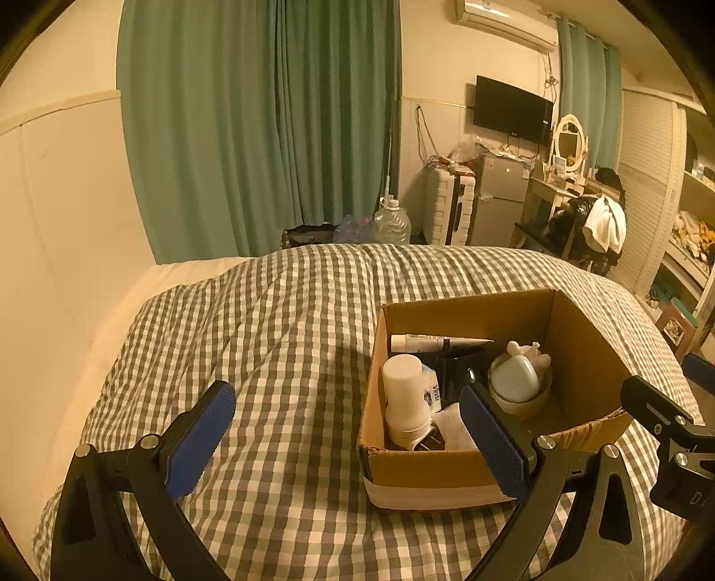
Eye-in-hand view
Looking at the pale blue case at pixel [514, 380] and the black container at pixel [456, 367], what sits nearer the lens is the pale blue case.
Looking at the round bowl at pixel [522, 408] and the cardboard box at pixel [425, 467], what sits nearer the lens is the cardboard box.
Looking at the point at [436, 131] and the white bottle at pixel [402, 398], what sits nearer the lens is the white bottle at pixel [402, 398].
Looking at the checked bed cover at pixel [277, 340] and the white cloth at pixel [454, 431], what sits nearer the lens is the white cloth.
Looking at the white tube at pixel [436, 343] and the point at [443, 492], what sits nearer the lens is the point at [443, 492].
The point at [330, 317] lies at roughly 35 cm from the camera.
